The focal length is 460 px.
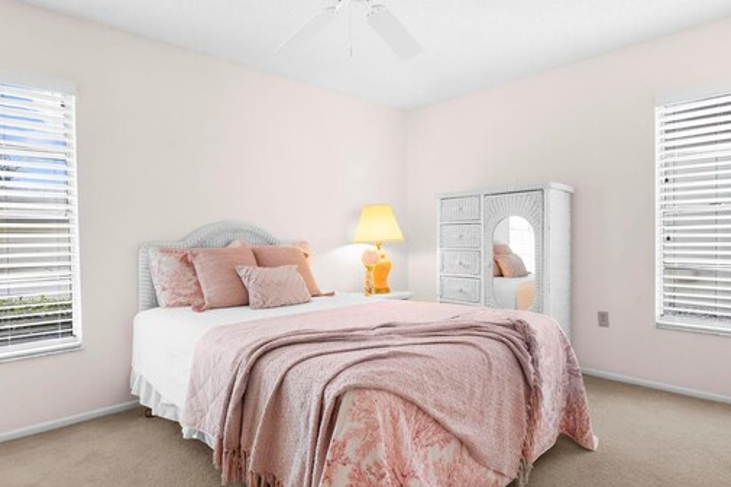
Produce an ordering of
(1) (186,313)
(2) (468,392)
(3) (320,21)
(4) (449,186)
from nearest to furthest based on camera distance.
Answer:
1. (2) (468,392)
2. (3) (320,21)
3. (1) (186,313)
4. (4) (449,186)

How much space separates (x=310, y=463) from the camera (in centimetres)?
139

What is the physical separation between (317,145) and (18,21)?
2.30 metres

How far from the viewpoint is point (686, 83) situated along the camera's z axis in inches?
129

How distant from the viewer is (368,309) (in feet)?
9.25

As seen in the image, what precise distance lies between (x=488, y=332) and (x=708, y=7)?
2.61m

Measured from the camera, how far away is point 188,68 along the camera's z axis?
3.30m

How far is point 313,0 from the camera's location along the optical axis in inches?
106

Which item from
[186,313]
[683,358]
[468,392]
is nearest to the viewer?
[468,392]

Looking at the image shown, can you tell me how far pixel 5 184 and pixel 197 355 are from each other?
162 centimetres

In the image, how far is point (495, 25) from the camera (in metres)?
3.08

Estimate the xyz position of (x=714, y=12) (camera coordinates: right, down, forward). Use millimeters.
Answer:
(2200, -1461, 3017)

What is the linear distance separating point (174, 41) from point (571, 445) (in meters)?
3.53

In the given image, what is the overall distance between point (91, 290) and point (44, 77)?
4.30 feet

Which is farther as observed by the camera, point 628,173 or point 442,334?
point 628,173

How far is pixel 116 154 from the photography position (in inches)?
115

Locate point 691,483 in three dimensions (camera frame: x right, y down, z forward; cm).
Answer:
(144, 107, 212)

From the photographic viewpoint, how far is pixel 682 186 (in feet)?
11.0

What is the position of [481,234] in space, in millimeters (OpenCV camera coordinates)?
(961, -79, 3887)

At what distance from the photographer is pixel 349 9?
9.13ft

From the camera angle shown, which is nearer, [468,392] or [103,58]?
[468,392]

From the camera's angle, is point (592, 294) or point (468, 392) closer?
point (468, 392)

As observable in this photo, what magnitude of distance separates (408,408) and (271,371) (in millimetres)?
507
